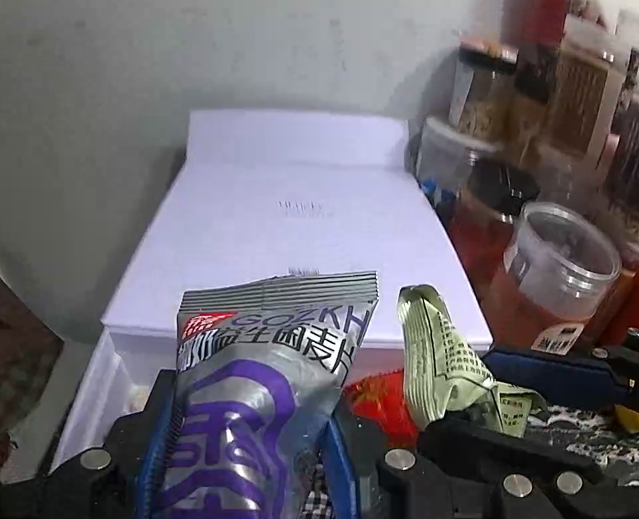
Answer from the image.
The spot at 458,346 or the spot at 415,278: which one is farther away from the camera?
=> the spot at 415,278
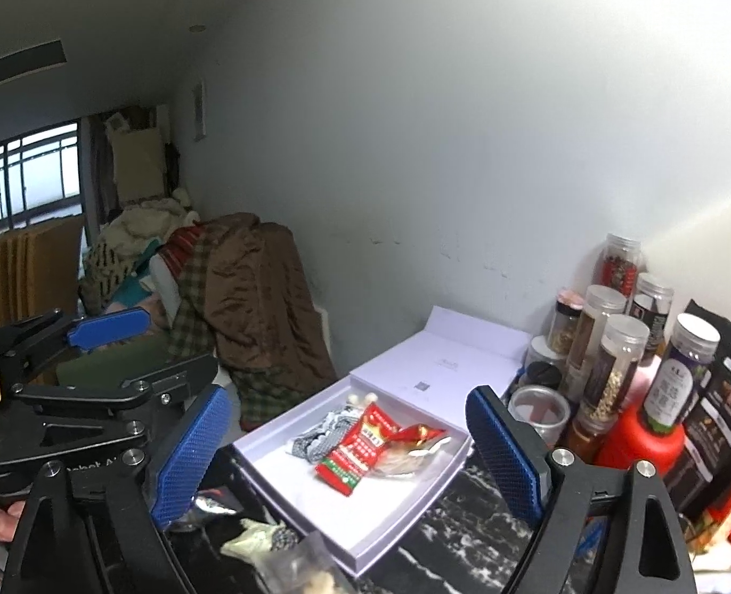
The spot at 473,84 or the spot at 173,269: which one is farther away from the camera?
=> the spot at 173,269
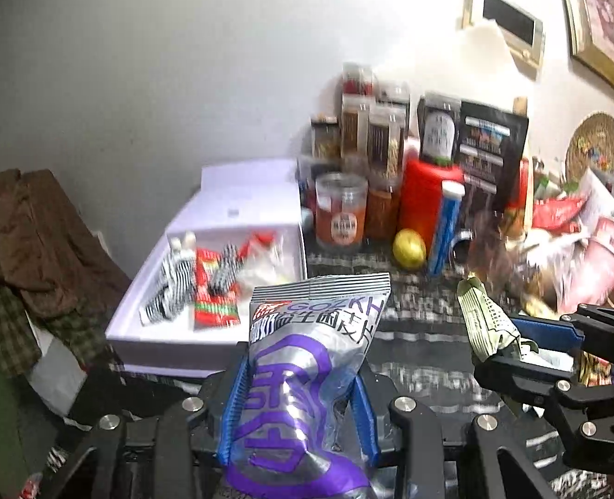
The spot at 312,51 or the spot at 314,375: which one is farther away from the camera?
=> the spot at 312,51
